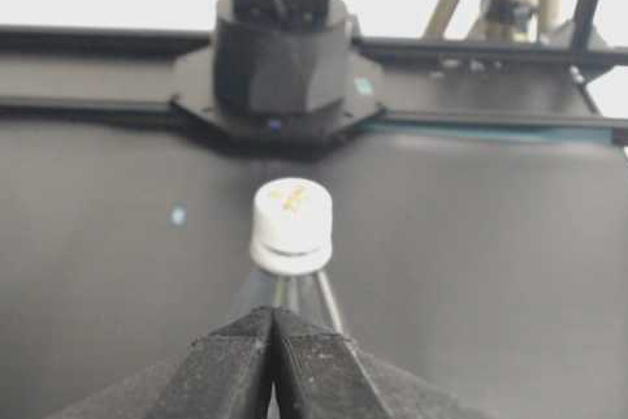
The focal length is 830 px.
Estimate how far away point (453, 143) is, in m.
0.78
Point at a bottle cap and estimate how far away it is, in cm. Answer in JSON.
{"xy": [293, 206], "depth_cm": 30.2}
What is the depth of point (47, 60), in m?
0.87
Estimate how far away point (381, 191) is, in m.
0.70
